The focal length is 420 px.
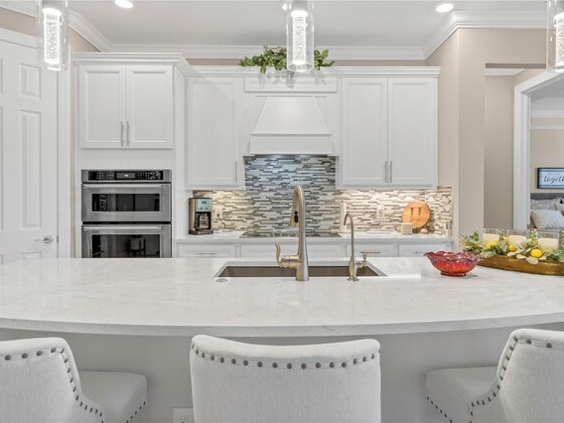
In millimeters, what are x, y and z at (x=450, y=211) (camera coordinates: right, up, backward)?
(1500, -5, -3710)

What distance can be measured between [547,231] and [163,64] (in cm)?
313

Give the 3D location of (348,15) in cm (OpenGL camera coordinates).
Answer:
(55, 164, -351)

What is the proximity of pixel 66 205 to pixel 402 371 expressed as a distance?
3.10 m

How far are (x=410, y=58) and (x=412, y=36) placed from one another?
13.1 inches

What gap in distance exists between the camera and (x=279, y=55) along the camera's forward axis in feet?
12.6

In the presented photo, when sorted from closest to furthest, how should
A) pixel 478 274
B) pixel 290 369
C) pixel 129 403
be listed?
pixel 290 369 → pixel 129 403 → pixel 478 274

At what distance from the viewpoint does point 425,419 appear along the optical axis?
5.01ft

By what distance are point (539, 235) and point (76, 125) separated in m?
3.53

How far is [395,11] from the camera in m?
3.43

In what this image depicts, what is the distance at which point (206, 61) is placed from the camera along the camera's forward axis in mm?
4262

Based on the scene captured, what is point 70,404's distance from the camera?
107 cm

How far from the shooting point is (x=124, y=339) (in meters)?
1.49

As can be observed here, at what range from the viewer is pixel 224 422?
0.96 meters

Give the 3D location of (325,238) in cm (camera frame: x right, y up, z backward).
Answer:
(39, -24, -374)

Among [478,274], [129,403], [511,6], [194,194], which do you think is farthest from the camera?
[194,194]

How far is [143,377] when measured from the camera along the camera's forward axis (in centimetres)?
142

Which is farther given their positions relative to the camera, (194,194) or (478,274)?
(194,194)

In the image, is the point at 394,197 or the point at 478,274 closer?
the point at 478,274

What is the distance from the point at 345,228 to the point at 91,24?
2983mm

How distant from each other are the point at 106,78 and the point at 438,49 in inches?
119

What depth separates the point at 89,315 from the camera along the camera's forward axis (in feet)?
4.15

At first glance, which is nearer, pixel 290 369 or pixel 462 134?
pixel 290 369
